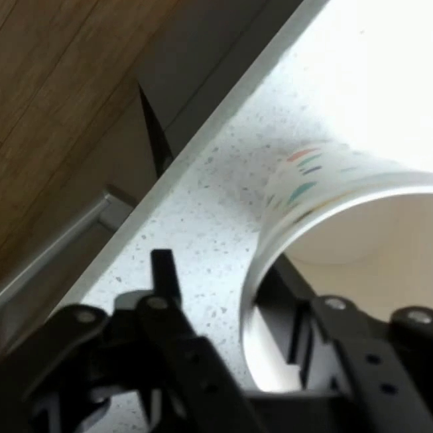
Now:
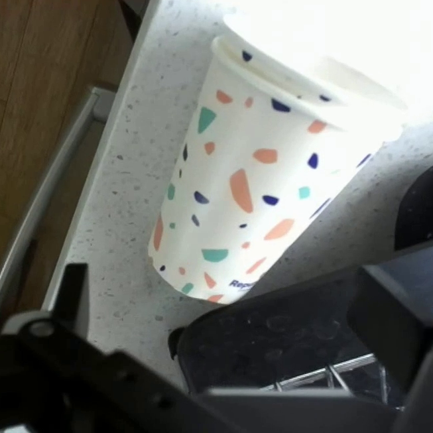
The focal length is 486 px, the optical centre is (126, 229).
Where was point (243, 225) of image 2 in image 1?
hidden
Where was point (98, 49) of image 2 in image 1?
[105, 123]
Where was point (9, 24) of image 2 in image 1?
[29, 76]
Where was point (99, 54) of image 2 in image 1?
[104, 128]
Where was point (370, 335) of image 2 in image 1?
on the gripper
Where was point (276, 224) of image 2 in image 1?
hidden
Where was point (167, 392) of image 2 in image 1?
on the gripper
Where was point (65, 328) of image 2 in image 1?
on the gripper
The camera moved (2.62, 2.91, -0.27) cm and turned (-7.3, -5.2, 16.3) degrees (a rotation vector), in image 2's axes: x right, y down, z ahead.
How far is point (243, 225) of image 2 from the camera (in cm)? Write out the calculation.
Match in image 1: hidden, so can't triangulate
Depth by eye ≈ 21.0 cm
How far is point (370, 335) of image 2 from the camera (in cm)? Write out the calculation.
Match in image 1: it moves with the camera, so can't triangulate
Depth by eye ≈ 14.6 cm
